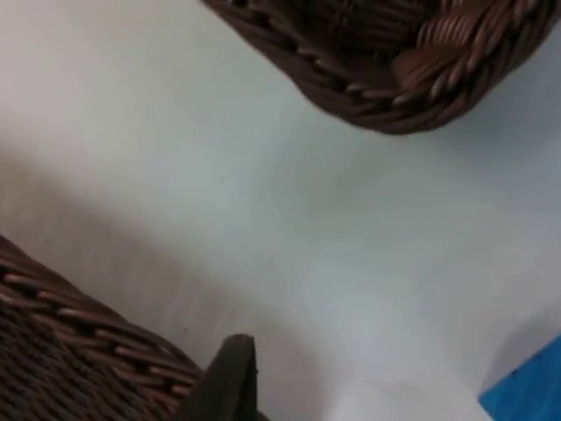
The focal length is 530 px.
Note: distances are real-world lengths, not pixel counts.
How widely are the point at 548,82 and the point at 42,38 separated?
0.228 metres

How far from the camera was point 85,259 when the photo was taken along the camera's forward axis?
0.248m

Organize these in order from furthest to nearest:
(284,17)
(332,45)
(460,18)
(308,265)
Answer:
(308,265)
(332,45)
(460,18)
(284,17)

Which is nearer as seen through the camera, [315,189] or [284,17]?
[284,17]

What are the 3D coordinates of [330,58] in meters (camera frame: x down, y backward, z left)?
(-0.054, -0.173, -0.016)

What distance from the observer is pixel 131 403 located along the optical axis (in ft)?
0.766

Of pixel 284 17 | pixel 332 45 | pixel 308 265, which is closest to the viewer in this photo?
pixel 284 17

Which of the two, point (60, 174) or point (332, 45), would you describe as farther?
point (60, 174)

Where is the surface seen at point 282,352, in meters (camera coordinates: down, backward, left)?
(0.057, -0.240, -0.001)

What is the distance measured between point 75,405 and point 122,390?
0.023 m

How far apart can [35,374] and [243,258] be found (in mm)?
105

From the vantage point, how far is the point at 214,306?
24.3 cm

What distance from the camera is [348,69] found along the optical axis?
17.4 cm

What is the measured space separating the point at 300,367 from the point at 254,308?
33 mm

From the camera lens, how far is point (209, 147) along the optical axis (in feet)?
0.799

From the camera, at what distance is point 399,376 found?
9.27 inches

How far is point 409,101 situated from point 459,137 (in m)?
0.075

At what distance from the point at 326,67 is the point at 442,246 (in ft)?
0.338

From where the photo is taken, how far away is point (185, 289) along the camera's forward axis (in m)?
0.244

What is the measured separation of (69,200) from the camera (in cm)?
24.9

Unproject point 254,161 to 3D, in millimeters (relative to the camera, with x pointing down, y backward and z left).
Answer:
(-29, -242, 11)

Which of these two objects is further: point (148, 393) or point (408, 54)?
point (408, 54)

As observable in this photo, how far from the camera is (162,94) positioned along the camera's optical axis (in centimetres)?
24.6
